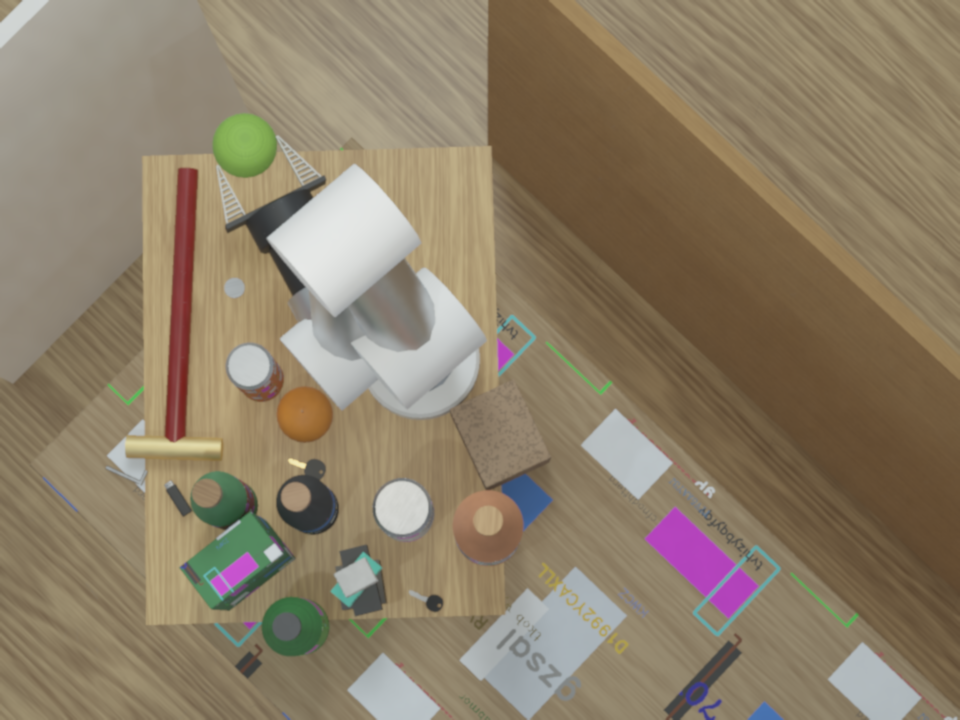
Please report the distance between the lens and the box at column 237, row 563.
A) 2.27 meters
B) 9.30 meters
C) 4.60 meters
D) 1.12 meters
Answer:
A) 2.27 meters
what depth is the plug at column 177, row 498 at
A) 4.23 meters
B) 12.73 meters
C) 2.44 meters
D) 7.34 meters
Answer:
C) 2.44 meters
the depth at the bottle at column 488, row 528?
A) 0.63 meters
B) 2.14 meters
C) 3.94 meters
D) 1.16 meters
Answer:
B) 2.14 meters
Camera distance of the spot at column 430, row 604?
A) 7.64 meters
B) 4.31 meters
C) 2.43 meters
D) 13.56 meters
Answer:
C) 2.43 meters
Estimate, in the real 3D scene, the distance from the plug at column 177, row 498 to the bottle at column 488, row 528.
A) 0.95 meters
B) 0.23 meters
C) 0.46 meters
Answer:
C) 0.46 meters
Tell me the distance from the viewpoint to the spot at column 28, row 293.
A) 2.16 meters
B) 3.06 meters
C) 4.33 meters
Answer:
B) 3.06 meters
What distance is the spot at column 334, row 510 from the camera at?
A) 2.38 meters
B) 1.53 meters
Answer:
A) 2.38 meters
